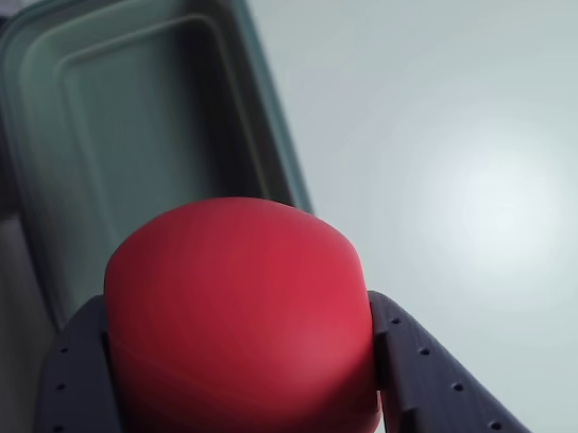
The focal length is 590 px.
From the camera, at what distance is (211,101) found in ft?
0.898

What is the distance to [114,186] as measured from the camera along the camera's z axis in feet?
0.904

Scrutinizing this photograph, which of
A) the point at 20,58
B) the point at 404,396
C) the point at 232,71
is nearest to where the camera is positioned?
the point at 404,396

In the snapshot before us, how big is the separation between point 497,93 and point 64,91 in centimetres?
22.2

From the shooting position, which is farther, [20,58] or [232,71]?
[232,71]

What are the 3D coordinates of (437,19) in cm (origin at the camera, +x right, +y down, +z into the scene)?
(7.8, -10.4, 28.6)

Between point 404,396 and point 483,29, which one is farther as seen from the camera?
point 483,29

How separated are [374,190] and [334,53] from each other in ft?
0.239

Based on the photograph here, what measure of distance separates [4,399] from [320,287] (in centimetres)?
111.4

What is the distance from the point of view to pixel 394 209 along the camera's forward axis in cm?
28.6

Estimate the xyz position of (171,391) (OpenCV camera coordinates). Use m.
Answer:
(-0.021, 0.031, 0.098)

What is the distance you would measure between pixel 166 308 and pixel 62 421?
3.1 centimetres

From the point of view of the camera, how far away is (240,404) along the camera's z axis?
0.097 meters

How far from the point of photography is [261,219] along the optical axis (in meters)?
0.117

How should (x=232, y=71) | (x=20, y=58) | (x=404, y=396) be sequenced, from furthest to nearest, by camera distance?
(x=232, y=71)
(x=20, y=58)
(x=404, y=396)

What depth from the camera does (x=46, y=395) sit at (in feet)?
0.289

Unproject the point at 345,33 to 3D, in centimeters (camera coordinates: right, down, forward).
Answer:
(2.9, -9.4, 28.8)

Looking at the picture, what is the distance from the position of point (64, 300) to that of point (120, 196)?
0.231 feet

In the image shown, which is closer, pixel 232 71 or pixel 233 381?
pixel 233 381

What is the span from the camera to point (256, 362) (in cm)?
9.8

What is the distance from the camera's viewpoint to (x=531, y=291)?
0.923 ft

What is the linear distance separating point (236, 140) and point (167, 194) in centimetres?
4.3

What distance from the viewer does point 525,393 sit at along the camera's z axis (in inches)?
11.02
